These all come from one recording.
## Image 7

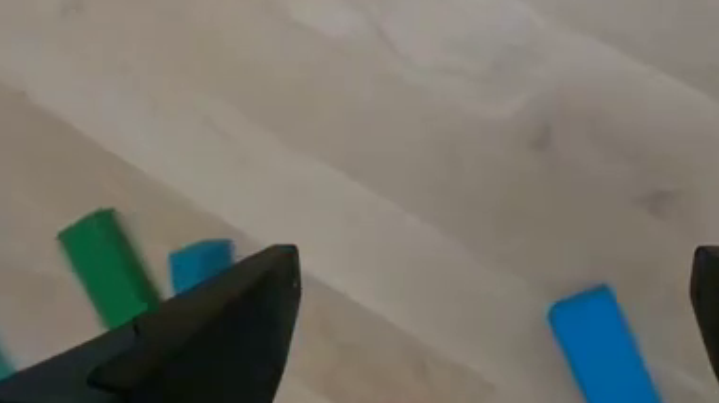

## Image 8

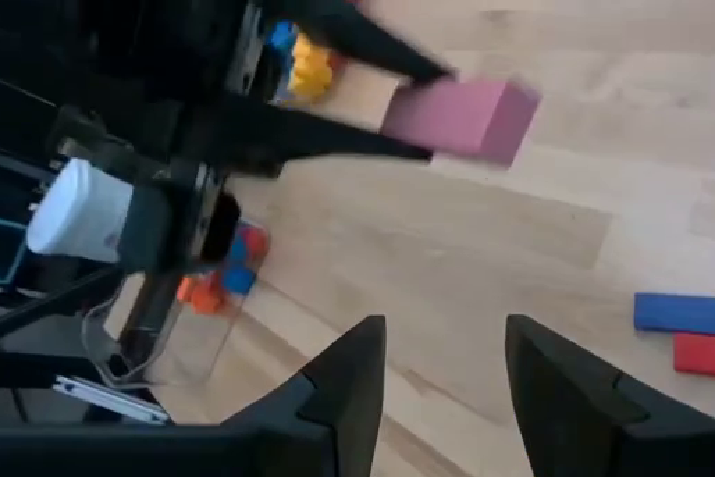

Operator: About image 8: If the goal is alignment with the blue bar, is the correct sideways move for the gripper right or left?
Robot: right
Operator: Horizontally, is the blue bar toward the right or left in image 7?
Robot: right
